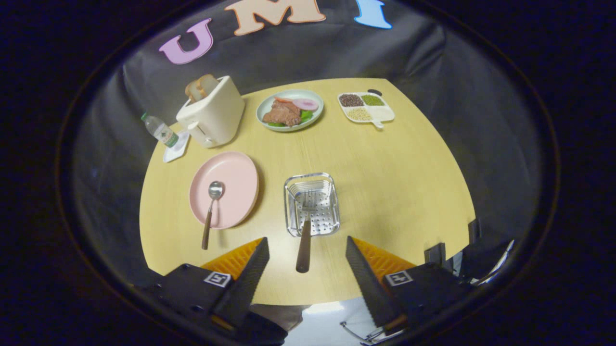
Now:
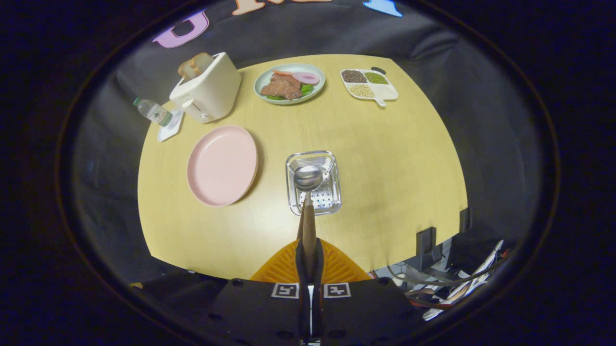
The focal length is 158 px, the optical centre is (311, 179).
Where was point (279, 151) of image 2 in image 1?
[280, 177]
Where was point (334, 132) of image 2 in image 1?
[333, 157]
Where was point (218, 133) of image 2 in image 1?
[222, 158]
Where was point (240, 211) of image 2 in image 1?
[240, 234]
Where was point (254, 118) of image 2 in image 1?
[256, 145]
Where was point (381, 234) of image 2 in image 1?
hidden
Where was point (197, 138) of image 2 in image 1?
[201, 162]
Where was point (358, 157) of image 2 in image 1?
[358, 180]
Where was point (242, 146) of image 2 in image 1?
[244, 171]
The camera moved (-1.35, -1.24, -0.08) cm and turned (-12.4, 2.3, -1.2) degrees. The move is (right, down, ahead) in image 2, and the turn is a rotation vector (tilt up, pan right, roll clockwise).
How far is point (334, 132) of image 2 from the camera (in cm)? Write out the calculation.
In image 1: (333, 157)
Lens distortion: too large to triangulate
Estimated depth ≈ 36.0 cm
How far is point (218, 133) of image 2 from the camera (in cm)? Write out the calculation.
In image 1: (222, 158)
Lens distortion: too large to triangulate
Estimated depth ≈ 35.0 cm
